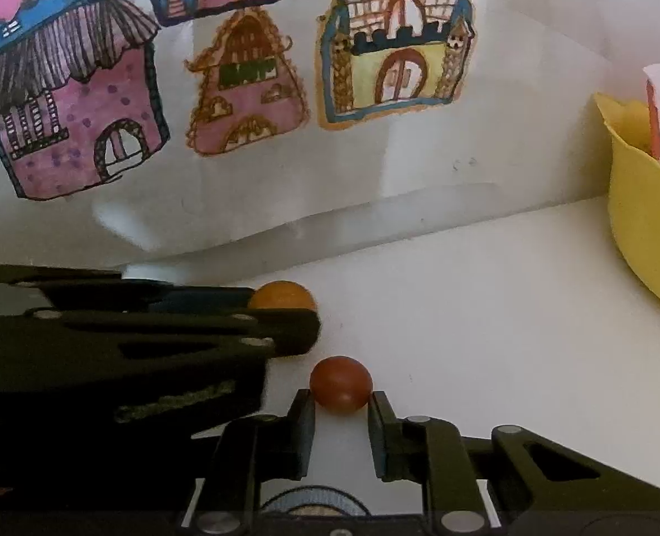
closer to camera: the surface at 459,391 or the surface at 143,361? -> surface at 143,361
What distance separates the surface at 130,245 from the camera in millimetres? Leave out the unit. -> 173
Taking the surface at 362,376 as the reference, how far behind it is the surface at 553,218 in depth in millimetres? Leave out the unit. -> 131
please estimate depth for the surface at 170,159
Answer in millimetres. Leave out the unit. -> 157
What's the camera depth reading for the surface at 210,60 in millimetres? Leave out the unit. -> 137
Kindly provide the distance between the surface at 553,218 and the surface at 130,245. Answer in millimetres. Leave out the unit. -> 278
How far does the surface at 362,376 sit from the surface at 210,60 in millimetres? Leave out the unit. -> 130
